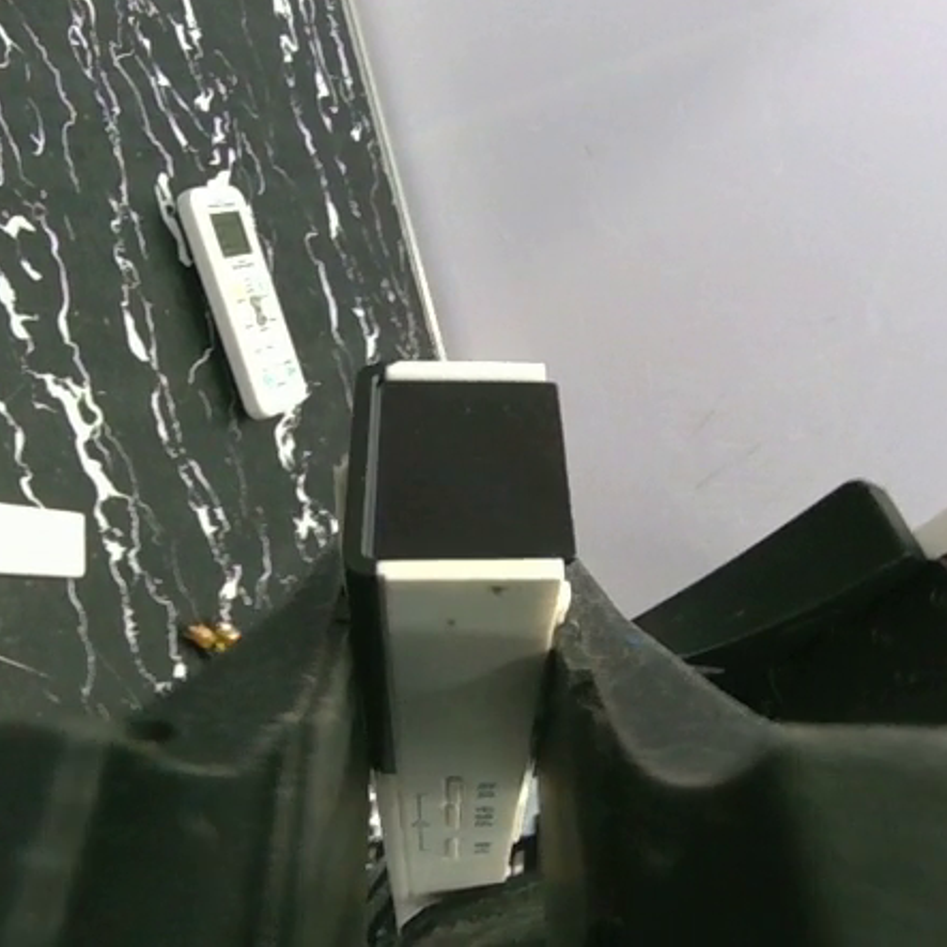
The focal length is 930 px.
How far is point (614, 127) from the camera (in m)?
0.765
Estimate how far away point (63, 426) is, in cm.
41.4
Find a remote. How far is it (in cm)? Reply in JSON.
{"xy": [208, 219], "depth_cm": 50.7}
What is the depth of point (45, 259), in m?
0.425
